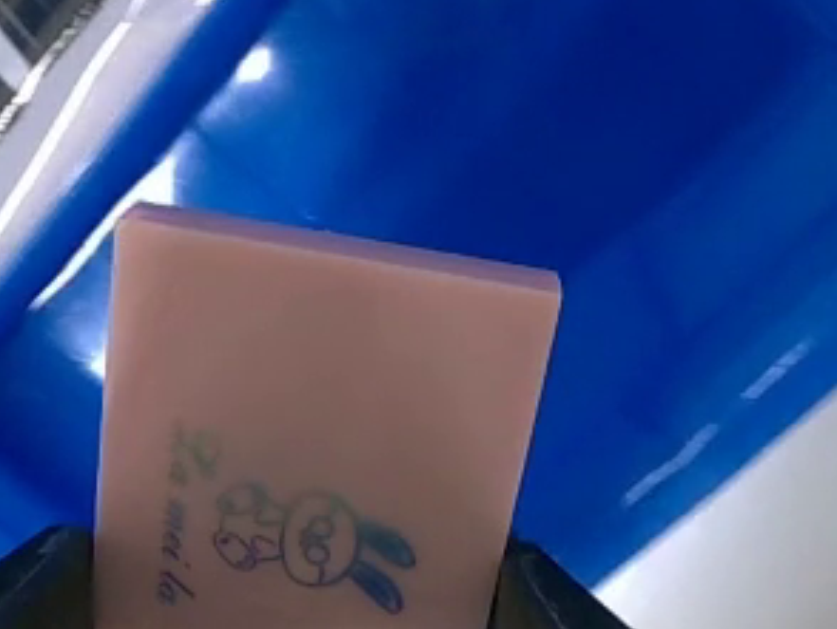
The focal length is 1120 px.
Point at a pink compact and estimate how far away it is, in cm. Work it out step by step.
Pixel: (317, 468)
Endpoints: (101, 471), (505, 540)
Span in pixels = sqrt((505 - 101)**2 + (540 - 471)**2) = 410 px
Actual span ~ 4.9 cm
Depth = focal length * actual span / span in pixels = 1120 * 4.9 / 410 = 13.4 cm
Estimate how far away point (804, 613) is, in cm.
24.8
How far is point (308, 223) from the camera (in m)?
0.220
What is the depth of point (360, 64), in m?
0.208
